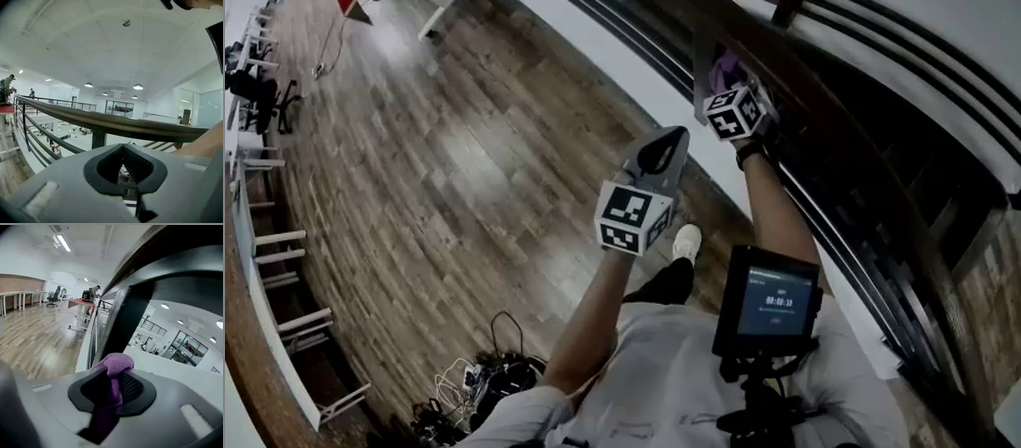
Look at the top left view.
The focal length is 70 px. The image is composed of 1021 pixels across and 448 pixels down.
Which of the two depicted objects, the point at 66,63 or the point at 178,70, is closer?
the point at 178,70

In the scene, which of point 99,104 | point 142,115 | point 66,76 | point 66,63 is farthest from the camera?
point 99,104

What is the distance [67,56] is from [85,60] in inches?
45.36

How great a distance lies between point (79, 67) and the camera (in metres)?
4.262

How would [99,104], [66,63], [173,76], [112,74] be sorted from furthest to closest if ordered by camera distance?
[99,104]
[112,74]
[66,63]
[173,76]

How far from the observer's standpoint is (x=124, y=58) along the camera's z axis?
3.017 m

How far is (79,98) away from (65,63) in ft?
10.851

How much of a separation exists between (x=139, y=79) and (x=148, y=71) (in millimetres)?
1095

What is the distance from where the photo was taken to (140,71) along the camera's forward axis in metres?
3.716

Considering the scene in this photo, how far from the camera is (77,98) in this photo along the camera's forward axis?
20.000ft

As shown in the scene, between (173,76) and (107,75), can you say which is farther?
(107,75)

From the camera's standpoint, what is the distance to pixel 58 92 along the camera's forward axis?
6479 millimetres

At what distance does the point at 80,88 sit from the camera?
19.309ft

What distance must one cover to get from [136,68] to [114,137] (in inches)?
157.02

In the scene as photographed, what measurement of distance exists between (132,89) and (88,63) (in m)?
4.673

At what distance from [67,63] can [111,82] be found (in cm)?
398.3

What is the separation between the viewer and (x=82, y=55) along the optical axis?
10.244ft

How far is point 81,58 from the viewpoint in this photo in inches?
131.93

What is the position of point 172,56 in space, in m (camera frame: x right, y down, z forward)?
(2.302, -2.181, 1.604)

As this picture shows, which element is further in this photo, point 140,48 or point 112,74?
point 112,74

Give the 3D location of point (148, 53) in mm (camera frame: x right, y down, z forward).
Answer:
(1578, -2634, 2217)

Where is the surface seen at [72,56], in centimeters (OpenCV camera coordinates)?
(-234.5, -311.0, 310.2)

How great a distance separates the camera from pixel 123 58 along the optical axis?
2996 mm
